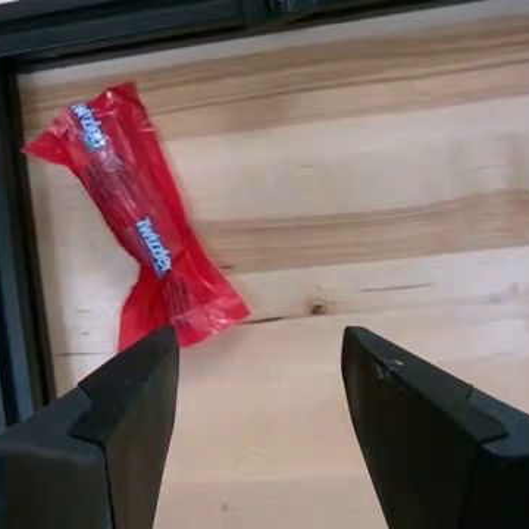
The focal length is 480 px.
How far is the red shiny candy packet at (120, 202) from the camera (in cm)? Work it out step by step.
True span ≈ 10.2 cm
Endpoints: (72, 106), (191, 344)
Span in pixels = √((191 − 72)² + (344 − 106)²) = 266 px
Distance from the camera = focal length × true span / span in pixels = 480 × 10.2 / 266 = 18.4 cm
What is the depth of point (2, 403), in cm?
19.3
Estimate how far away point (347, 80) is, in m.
0.19
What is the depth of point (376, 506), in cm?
19.5
